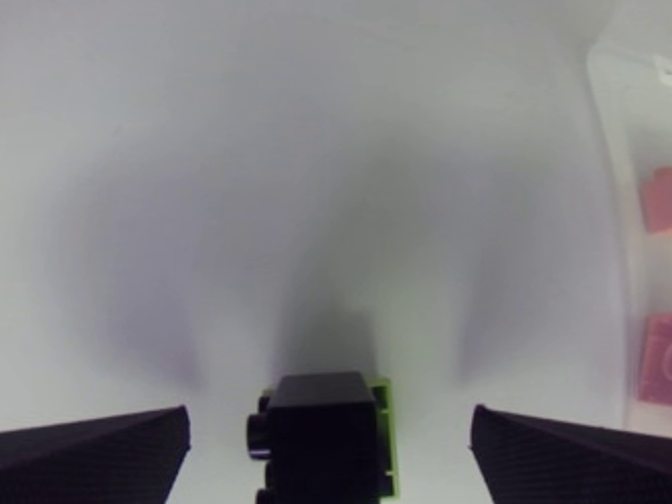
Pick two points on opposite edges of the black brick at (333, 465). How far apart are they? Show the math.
True size: about 2.2 cm
Edge pixels: (266, 470), (390, 461)
Size in pixels = sqrt((390 - 266)^2 + (470 - 461)^2) = 124 px
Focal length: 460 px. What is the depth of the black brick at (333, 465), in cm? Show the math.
Distance from the camera = focal length * true size / size in pixels = 460 * 2.2 / 124 = 8.2 cm
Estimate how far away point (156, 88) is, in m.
0.138
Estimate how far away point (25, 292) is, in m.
0.130
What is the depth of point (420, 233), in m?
0.138
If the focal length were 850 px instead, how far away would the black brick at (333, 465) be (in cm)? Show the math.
Distance from the camera = focal length * true size / size in pixels = 850 * 2.2 / 124 = 15.1 cm
